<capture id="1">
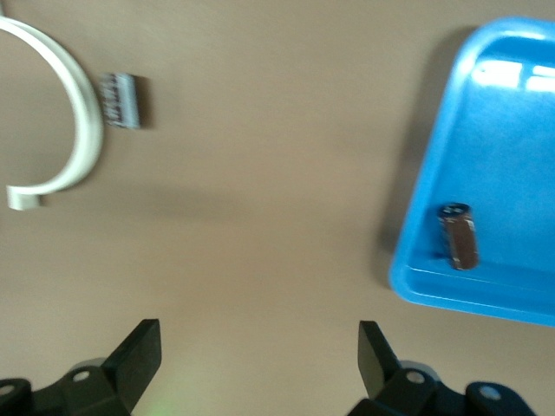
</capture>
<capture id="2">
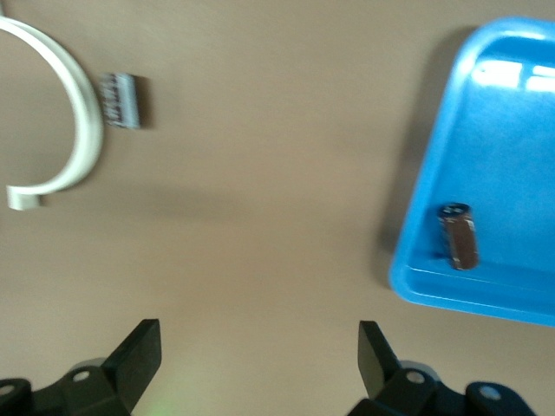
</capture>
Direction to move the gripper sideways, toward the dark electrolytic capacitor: right.
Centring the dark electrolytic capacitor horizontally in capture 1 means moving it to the left.
